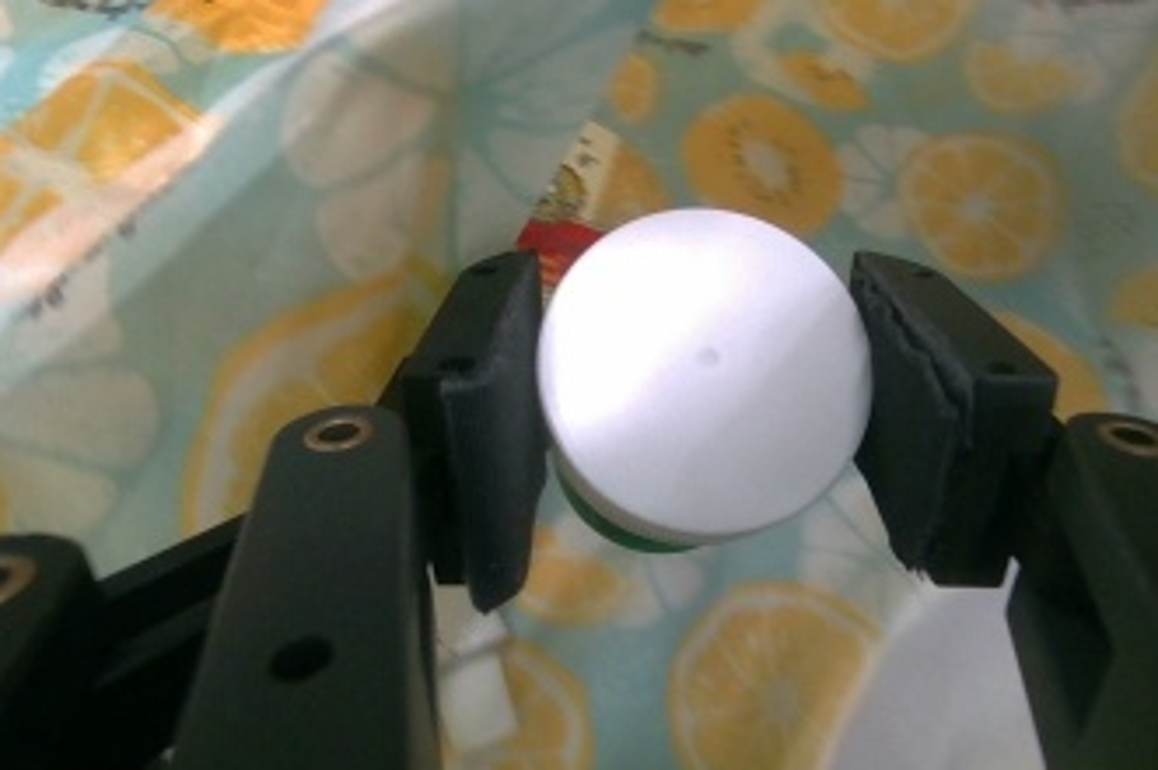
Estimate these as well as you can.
please estimate depth for the cloth at pixel (928, 148)
[centimetres] Number only. 23.1
How far away does the round white-topped container sit from the point where this was shot, in centimetres? Number only. 8.4
Width of the round white-topped container greater than 8 cm? Reply YES or NO. NO
